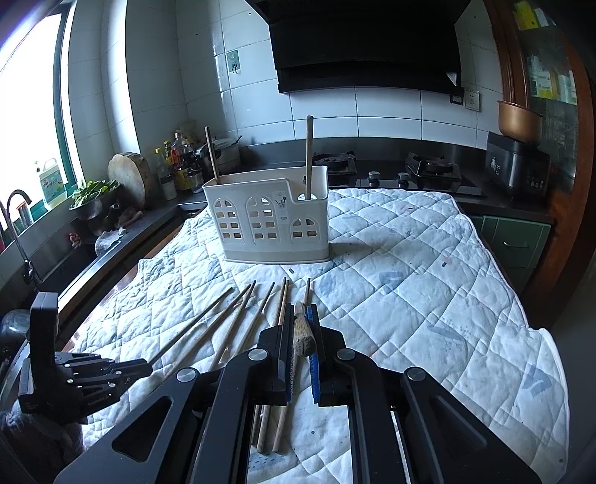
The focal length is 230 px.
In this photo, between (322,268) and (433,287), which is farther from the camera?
(322,268)

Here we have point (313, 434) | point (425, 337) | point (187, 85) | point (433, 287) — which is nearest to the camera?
point (313, 434)

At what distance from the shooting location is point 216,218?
1.182 feet

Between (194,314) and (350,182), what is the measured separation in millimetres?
652

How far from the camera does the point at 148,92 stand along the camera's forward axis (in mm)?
778

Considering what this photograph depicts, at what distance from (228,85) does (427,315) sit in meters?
1.345

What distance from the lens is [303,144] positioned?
1.076 metres

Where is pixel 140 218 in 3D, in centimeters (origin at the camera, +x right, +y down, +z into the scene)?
(-65.0, -14.5, 78.4)

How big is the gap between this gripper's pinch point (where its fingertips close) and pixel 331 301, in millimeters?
178

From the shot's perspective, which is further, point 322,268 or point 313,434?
point 322,268

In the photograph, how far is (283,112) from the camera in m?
1.021

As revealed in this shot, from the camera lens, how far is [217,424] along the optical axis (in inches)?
1.67

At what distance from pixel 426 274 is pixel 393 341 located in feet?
0.443

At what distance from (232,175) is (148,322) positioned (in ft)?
0.927

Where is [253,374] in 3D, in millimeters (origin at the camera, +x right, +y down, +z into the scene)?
(-14, 39, 66)

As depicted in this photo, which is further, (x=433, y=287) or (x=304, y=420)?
(x=433, y=287)

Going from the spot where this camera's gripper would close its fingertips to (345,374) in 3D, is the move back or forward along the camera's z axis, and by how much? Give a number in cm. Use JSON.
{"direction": "back", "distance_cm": 6.0}

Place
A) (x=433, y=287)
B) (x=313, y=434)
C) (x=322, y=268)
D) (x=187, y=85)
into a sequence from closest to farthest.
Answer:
1. (x=313, y=434)
2. (x=433, y=287)
3. (x=322, y=268)
4. (x=187, y=85)

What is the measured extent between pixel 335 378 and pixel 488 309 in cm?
30.2

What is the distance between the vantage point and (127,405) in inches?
6.84

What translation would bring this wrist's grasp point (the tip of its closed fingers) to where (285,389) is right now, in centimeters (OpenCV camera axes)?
(-0.5, 0.5, -6.7)

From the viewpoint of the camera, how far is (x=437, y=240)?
0.377 meters

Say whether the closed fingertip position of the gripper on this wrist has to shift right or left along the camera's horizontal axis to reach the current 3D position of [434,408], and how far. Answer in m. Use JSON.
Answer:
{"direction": "right", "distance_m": 0.039}

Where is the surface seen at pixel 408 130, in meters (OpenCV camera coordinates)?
(0.549, -0.604, 0.914)

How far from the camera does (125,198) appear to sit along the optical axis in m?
0.832

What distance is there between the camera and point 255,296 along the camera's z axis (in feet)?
1.061

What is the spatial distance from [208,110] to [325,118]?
679 millimetres
